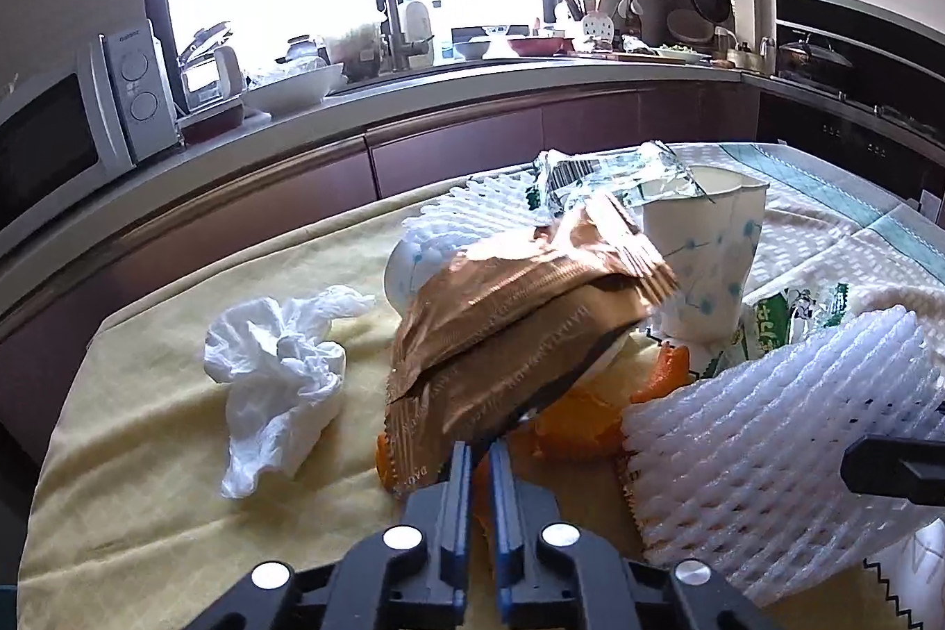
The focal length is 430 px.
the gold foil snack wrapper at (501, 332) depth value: 0.129 m
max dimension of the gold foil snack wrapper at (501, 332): 0.104 m
